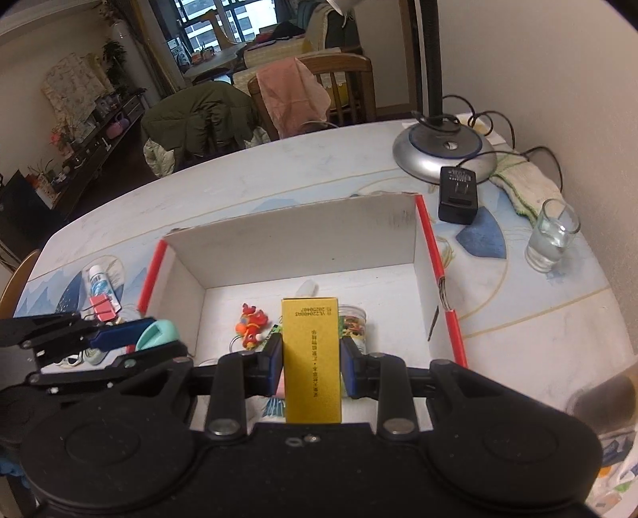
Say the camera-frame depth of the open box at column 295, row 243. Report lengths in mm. 312
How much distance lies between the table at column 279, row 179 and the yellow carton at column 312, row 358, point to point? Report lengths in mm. 410
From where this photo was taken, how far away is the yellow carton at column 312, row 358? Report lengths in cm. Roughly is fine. 13
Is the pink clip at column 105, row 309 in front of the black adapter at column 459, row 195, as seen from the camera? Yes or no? no
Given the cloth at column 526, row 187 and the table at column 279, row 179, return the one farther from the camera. table
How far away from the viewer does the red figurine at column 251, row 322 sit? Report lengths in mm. 323
